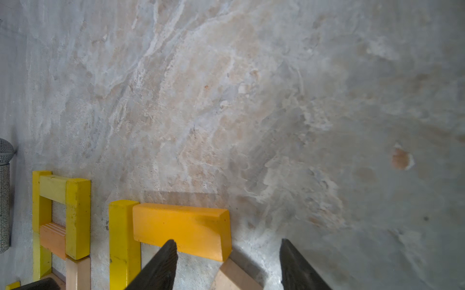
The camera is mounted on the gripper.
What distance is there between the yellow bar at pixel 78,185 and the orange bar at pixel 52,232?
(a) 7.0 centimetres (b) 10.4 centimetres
(b)
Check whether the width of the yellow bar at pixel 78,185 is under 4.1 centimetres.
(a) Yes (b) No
(a)
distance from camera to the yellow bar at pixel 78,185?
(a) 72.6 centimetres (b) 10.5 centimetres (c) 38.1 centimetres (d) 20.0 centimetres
(d)
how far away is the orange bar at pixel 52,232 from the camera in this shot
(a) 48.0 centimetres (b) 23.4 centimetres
(b)
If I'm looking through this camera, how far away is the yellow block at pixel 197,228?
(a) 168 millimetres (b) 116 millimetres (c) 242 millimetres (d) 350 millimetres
(b)
